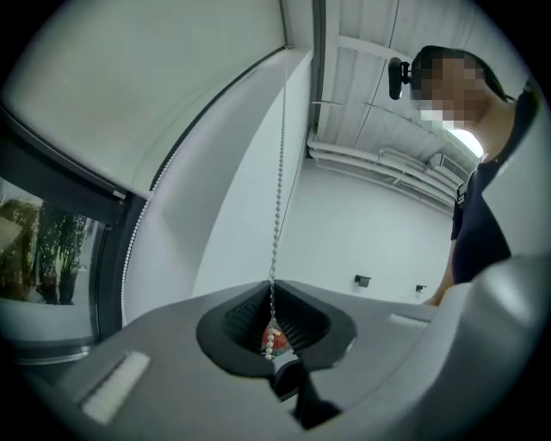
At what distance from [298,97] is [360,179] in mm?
1815

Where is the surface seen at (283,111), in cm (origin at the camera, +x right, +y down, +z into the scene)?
(3.9, -36.1, 36.8)

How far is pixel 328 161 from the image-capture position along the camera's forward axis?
1.860 meters

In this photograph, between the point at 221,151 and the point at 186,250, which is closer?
the point at 186,250

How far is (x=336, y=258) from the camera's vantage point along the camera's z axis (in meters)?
1.577

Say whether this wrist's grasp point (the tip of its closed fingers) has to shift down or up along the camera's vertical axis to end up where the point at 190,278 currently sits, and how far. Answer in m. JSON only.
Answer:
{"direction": "down", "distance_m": 0.044}

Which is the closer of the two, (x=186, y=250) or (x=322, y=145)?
(x=186, y=250)

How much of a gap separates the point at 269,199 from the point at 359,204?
1.823m

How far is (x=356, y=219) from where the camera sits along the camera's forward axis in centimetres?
168.0

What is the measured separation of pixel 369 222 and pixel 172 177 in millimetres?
2166

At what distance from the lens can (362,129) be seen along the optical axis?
137.4cm

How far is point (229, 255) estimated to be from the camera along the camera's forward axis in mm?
267

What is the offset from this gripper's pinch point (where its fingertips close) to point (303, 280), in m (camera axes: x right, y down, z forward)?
(0.393, 0.748, 1.436)

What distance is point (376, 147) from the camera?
1.512 meters

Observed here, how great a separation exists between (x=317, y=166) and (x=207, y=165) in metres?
1.994

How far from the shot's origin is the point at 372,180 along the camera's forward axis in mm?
1736

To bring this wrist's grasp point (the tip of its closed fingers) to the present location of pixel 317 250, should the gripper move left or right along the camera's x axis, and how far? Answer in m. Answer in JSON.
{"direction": "right", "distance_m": 0.586}

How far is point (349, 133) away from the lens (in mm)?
1520

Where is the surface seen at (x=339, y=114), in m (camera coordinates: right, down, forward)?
(0.878, -1.341, 1.318)

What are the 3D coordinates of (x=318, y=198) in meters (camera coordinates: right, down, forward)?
(0.682, -0.283, 1.823)

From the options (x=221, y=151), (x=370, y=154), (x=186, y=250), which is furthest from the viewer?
(x=370, y=154)

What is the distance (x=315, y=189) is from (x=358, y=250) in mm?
1070

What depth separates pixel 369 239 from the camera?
5.180 feet

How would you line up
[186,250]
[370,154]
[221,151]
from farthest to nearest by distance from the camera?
[370,154] > [221,151] > [186,250]

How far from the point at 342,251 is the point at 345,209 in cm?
60.6

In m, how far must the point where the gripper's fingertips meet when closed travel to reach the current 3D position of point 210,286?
0.178

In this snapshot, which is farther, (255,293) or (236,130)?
(236,130)
